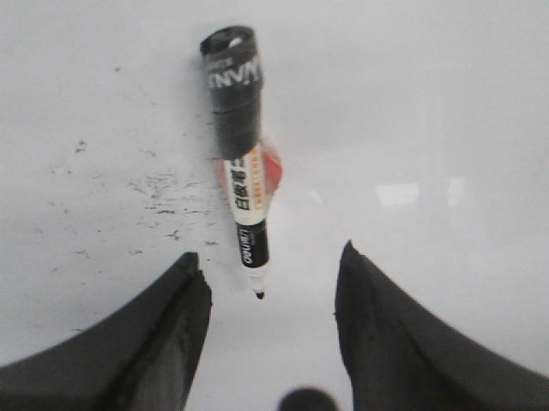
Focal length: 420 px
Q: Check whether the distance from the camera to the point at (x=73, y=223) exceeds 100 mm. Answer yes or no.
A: yes
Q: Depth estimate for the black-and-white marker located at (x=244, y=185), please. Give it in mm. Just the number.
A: 174
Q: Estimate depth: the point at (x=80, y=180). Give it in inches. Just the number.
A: 7.8
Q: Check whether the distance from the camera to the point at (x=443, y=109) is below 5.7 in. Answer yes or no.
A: no
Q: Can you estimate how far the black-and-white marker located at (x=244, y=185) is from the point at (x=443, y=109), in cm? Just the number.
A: 9.5
